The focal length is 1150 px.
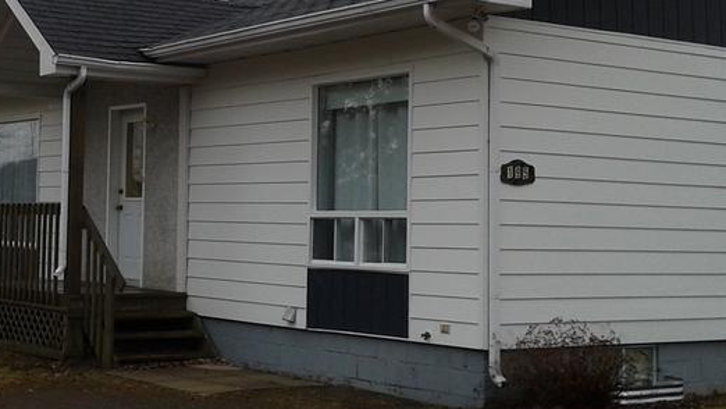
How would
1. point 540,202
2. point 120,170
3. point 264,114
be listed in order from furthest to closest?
point 120,170, point 264,114, point 540,202

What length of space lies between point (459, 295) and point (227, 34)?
3.37 meters

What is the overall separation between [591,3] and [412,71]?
1618mm

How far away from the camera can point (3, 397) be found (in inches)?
376

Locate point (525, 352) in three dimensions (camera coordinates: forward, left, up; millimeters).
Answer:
(8986, -1242, -1136)

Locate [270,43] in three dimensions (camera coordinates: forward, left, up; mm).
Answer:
(10466, 847, 1469)

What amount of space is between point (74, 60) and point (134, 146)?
2.23 meters

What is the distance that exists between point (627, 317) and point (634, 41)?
2.35 m

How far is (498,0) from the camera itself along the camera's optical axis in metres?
8.43

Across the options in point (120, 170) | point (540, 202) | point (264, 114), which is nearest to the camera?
point (540, 202)

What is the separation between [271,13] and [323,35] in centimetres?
184

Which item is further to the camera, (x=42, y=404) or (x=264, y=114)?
(x=264, y=114)

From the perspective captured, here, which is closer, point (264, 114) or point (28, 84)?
point (264, 114)

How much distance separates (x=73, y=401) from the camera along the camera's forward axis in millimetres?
9416

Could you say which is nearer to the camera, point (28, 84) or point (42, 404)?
point (42, 404)

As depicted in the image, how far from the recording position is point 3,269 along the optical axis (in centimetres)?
1233

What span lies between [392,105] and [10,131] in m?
7.54

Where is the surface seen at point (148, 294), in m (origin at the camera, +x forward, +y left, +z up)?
(11.61, 2.17, -0.90)

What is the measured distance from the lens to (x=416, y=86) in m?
9.47

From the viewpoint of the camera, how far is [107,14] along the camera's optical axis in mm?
12201

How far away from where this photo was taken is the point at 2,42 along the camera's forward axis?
1243cm

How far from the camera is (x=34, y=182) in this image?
14880 mm

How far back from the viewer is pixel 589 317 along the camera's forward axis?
9.49m
